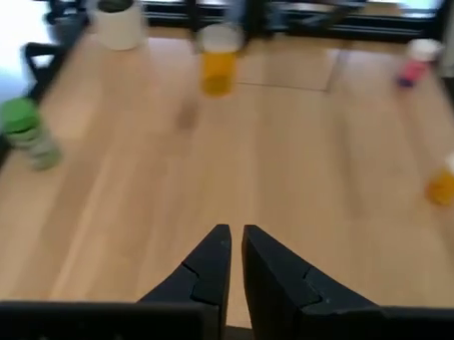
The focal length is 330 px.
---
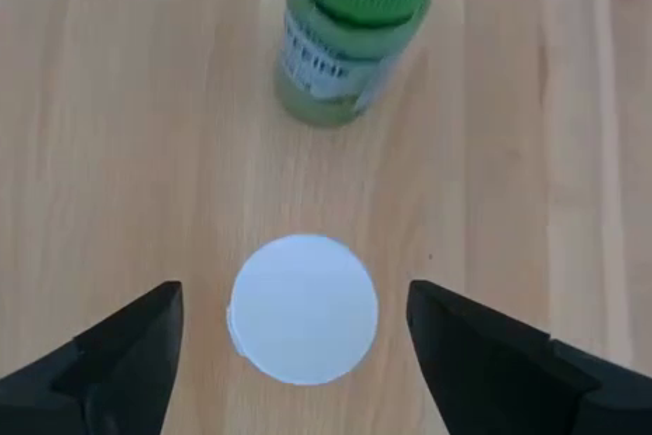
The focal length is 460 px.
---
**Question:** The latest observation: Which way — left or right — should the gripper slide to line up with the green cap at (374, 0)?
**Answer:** right

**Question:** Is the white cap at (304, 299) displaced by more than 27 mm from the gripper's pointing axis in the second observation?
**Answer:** no

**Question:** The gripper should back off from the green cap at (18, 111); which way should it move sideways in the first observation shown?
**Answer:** right

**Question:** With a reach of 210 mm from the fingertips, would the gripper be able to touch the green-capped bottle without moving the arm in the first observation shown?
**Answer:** no

